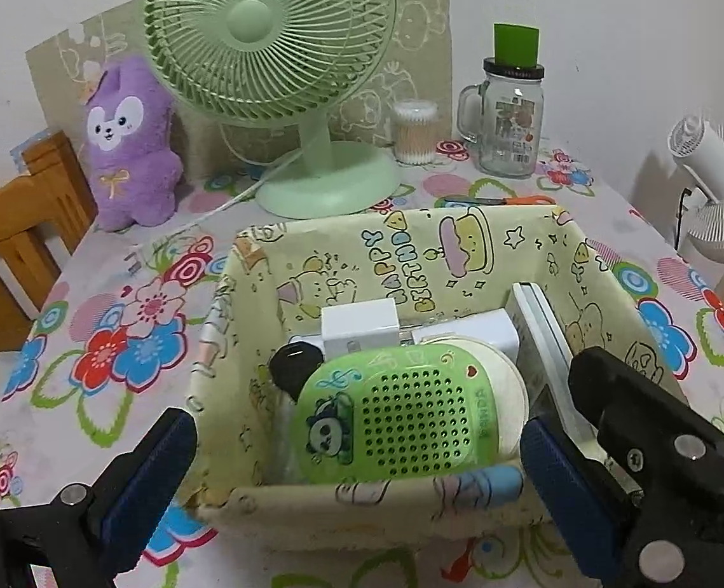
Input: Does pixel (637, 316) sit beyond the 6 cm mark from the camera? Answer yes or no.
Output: yes
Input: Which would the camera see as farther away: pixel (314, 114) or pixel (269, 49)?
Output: Pixel (314, 114) is further.
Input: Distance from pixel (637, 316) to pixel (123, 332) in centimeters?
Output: Roughly 37.1 cm.
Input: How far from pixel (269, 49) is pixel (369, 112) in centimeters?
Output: Close to 27.8 cm.
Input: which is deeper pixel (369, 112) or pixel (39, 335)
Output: The more distant is pixel (369, 112).
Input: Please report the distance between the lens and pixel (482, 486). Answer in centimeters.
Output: It's about 10.2 cm away.
